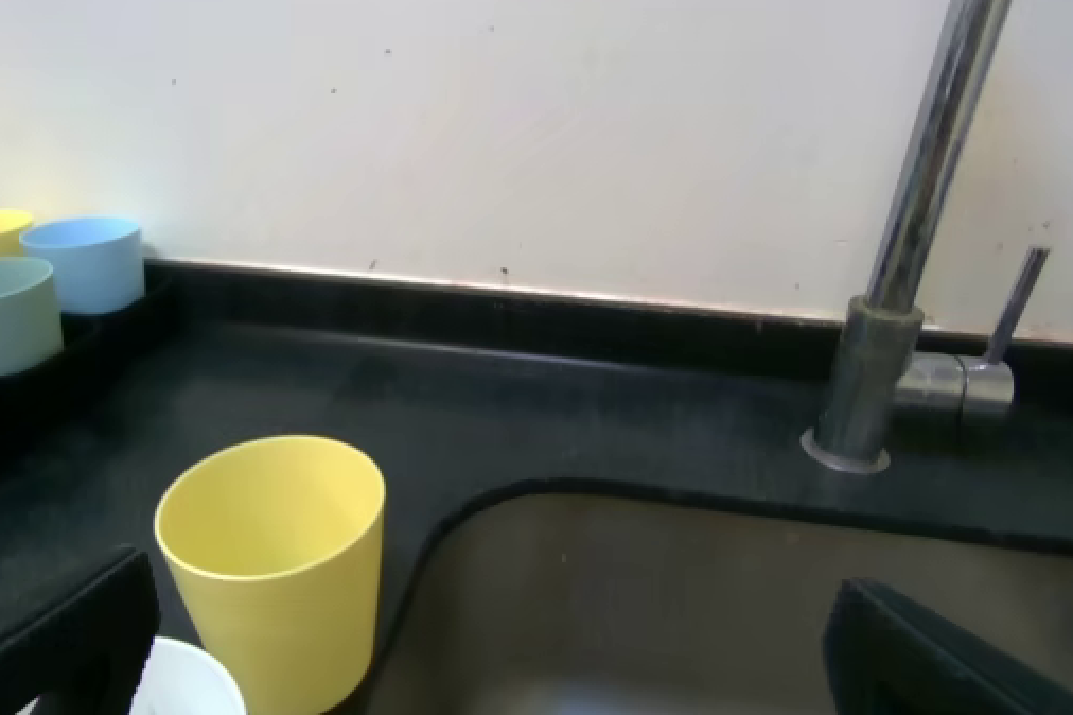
Which side edge of the frame is the tap @ (883, 378) closest to: left or right? right
To close the gap between the yellow cup @ (270, 512) and the tap @ (883, 378) by moving only the yellow cup @ (270, 512), which way should the arm slide it in the image, right or left? right
If a printer prints this photo starting from its top edge, which of the yellow cup @ (270, 512) or the tap @ (883, 378) gets printed first? the tap
